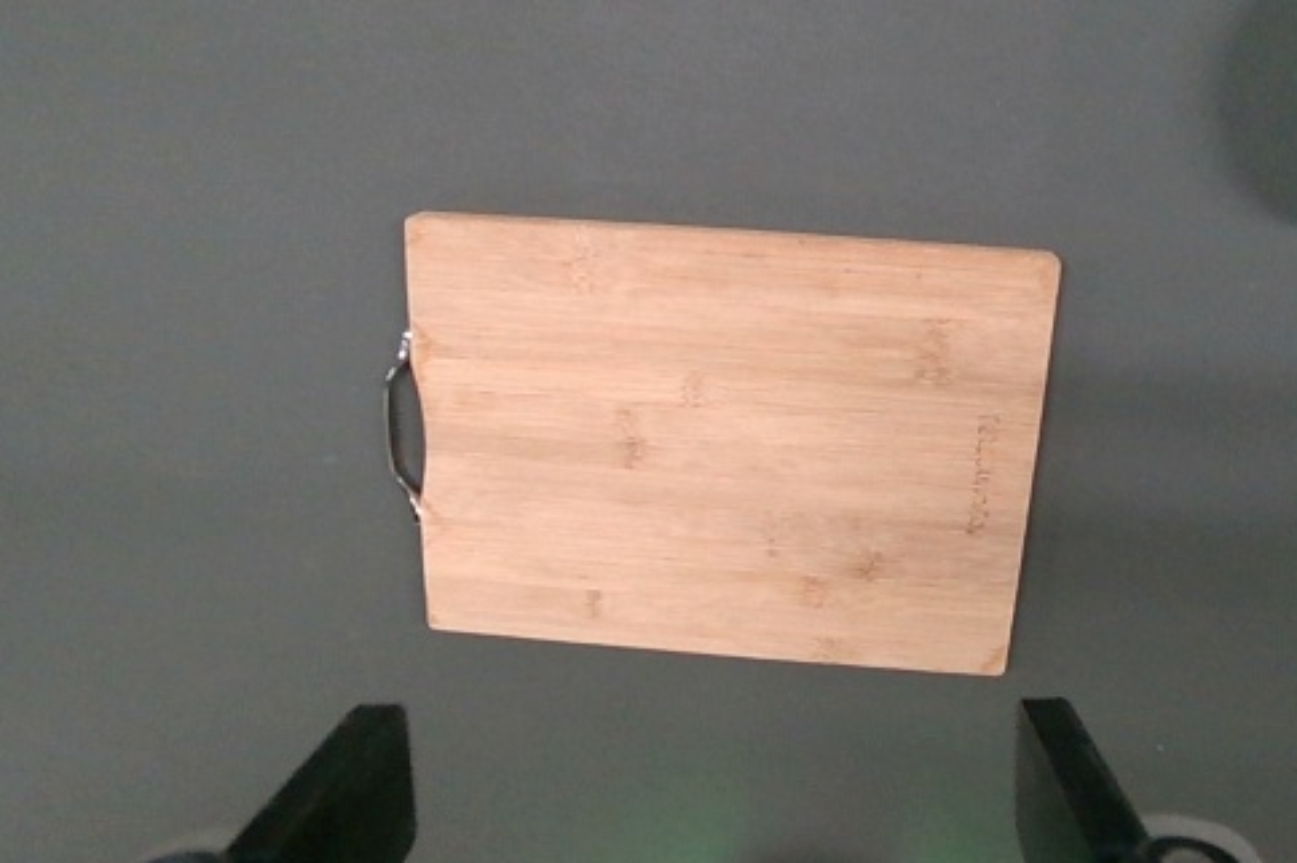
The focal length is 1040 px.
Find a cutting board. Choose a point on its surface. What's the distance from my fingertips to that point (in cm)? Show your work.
Where the fingertips would meet: pixel (717, 768), depth ≈ 16.4 cm
Cutting board: pixel (711, 443), depth ≈ 55.3 cm
Ahead = object depth - fingertip depth = 55.3 - 16.4 = 38.9 cm
Right of the fingertips ≈ -2.7 cm
Down from the fingertips ≈ -2.6 cm
Straight-line distance = √(ahead² + right² + down²) = √(38.9² + (-2.7)² + (-2.6)²) = 39.1 cm
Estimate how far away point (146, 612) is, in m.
0.618
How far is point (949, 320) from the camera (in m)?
0.526
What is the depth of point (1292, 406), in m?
0.541
